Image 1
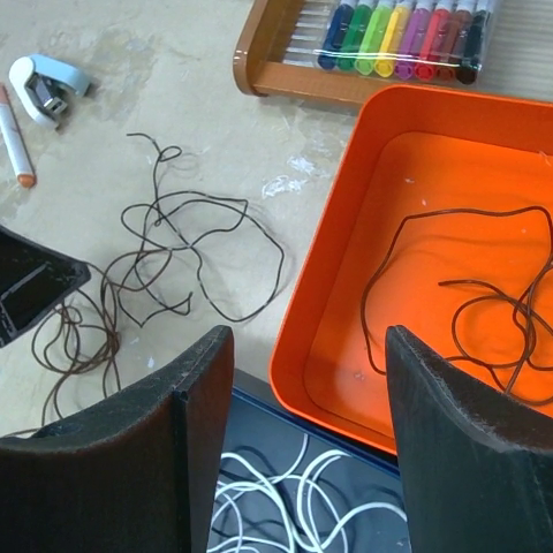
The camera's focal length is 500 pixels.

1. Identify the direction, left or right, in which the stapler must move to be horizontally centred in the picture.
right
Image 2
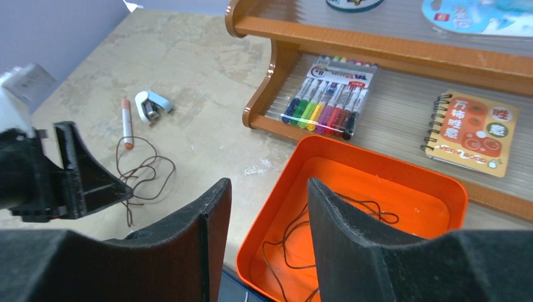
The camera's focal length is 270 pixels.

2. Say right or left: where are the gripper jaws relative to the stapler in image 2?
right
